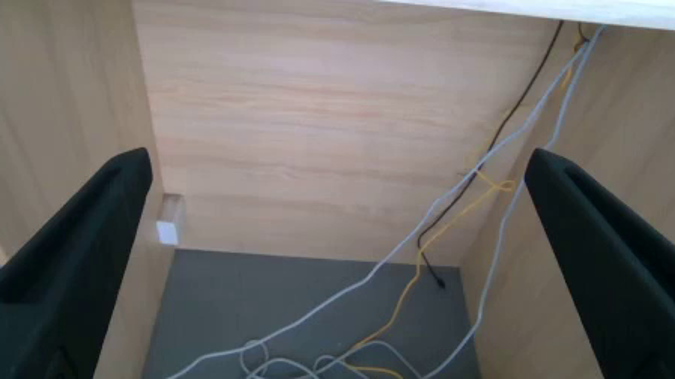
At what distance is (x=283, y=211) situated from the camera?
3.794ft

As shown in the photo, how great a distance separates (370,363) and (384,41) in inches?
27.22

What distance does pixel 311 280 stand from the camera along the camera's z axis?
4.066 ft

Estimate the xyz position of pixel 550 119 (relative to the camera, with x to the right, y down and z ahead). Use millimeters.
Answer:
(381, -125, 930)

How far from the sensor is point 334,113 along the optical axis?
37.95 inches

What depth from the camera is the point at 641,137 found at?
2.389 feet

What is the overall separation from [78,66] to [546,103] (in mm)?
768

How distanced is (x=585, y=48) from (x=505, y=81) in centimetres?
13.7

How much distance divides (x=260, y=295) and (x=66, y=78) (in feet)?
2.411

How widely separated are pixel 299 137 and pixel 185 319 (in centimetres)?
50.1

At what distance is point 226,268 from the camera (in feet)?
4.036

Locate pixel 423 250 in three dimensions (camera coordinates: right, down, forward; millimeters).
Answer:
(207, 150, 1251)

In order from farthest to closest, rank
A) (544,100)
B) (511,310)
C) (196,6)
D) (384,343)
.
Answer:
(384,343) > (511,310) > (544,100) > (196,6)

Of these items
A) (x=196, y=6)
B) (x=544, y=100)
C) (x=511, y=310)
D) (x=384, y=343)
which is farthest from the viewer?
(x=384, y=343)

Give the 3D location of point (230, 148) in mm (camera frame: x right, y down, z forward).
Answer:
(-217, -82, 1017)

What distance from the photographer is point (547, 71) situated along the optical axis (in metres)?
0.893

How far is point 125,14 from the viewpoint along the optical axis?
772 mm

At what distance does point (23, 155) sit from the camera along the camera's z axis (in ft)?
1.646

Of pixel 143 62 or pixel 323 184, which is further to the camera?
pixel 323 184

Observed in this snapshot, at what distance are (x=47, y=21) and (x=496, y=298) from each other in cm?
96.4

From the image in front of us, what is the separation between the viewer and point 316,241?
123.9 cm

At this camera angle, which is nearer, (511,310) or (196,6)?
(196,6)

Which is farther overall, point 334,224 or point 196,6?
point 334,224
